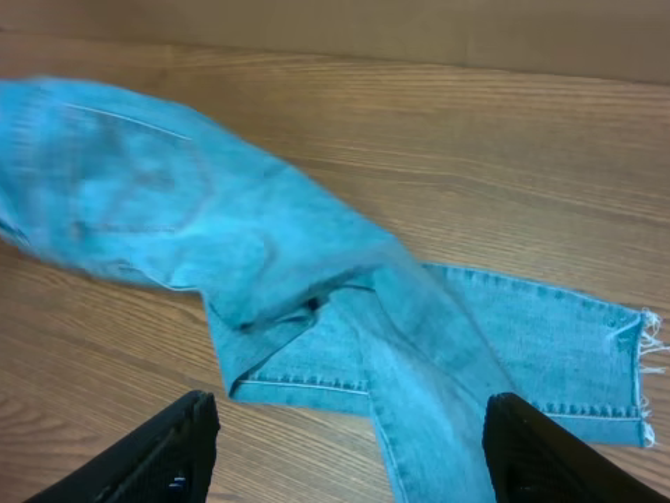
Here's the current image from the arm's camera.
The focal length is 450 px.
Can you tell how far the point at (444, 432) is from the camera?
A. 42.2 cm B. 26.2 cm
A
Along the viewing direction, how far away is the point at (579, 359)?
A. 8.6 cm B. 14.6 cm C. 41.5 cm D. 24.6 cm
C
Which of these two is further from the camera: the point at (95, 25), the point at (383, 414)?
A. the point at (383, 414) B. the point at (95, 25)
B
Estimate the true distance between the point at (95, 25) and the point at (425, 63).
A. 52.7 cm B. 25.3 cm C. 12.1 cm
A
Which is closer to where the photo was taken from, the point at (425, 63) or the point at (221, 472)?
A. the point at (221, 472) B. the point at (425, 63)
A
Can you tell how far the point at (659, 225) is from the camera?
A. 23.1 cm B. 43.7 cm
B
